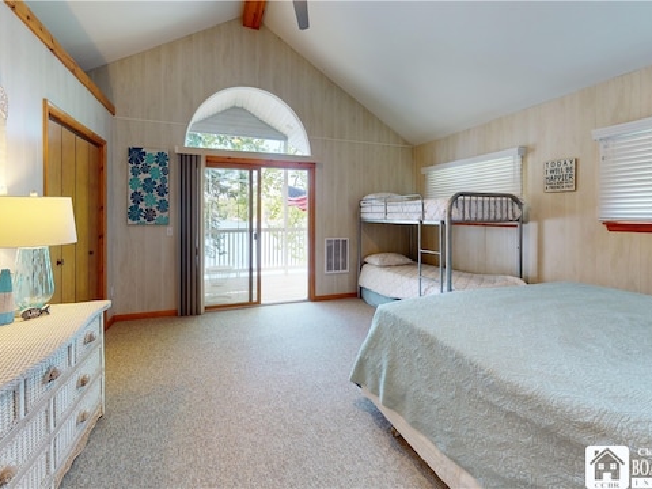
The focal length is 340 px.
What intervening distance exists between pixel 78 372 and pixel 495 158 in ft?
13.9

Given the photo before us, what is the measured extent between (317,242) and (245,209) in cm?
111

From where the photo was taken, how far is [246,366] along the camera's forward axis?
2.84m

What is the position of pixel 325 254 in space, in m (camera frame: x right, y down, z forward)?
(-0.01, 0.15, 5.07)

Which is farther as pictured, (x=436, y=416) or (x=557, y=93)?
(x=557, y=93)

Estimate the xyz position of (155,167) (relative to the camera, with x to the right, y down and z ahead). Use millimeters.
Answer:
(-2075, -933, 4187)

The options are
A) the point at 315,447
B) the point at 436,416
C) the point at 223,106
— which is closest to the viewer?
the point at 436,416

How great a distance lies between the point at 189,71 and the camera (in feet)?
14.2

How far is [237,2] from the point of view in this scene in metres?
4.09

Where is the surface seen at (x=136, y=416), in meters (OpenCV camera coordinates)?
(-1.16, 1.05, 2.10)

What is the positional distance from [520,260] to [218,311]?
3672mm

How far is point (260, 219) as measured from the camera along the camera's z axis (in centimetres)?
471

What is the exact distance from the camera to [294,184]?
718 cm

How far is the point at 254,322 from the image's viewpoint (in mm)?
4047

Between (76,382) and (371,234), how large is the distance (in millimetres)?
4203

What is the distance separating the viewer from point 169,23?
3.80 metres

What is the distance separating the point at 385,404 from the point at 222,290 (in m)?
3.30

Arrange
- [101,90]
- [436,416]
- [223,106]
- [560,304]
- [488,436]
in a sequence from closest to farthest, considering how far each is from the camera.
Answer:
[488,436], [436,416], [560,304], [101,90], [223,106]

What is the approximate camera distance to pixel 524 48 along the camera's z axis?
9.82 ft

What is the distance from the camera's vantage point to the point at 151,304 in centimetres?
425

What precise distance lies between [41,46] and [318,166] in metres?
3.22

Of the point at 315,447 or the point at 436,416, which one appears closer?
the point at 436,416
